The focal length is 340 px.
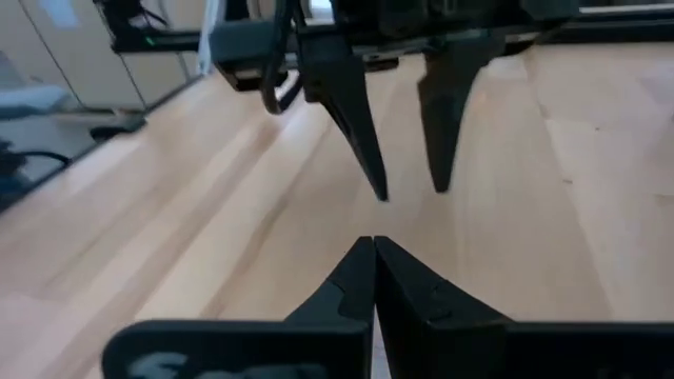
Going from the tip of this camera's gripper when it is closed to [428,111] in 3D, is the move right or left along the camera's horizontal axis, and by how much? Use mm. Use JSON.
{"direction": "right", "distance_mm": 37}

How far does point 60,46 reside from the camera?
213.4cm

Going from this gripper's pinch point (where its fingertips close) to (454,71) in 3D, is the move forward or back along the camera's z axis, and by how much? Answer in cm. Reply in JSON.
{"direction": "forward", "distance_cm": 5.9}

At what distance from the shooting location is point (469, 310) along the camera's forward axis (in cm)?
6.1

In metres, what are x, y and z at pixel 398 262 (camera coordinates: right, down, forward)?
(0.015, 0.017, 0.085)

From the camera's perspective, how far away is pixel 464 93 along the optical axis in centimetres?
17.1

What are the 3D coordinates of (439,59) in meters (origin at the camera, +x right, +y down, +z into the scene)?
(0.052, -0.068, 0.173)

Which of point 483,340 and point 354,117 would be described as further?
point 354,117

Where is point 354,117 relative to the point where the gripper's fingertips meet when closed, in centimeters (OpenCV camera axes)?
(-0.3, -5.4, 5.4)

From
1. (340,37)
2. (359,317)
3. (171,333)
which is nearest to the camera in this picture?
(171,333)

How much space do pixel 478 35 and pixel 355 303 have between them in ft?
0.517

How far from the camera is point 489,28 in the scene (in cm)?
16.8

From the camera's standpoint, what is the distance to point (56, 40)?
211.1cm

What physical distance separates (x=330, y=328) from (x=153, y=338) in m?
0.018

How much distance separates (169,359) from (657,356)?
51 mm

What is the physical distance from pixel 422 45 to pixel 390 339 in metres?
0.140

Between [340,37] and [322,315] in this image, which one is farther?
[340,37]

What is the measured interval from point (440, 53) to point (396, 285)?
0.452 ft

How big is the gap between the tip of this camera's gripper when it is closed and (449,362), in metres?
0.060

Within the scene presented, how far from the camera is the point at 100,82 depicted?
7.461 ft

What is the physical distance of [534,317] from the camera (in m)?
0.148

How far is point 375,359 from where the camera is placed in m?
0.138

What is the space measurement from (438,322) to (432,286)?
0.015m

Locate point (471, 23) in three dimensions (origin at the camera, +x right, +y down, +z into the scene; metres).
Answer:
(0.064, -0.082, 0.164)

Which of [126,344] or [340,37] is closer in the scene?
[126,344]

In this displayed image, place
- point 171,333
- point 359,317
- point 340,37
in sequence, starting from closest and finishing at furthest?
1. point 171,333
2. point 359,317
3. point 340,37

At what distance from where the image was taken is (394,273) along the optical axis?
7.8 centimetres
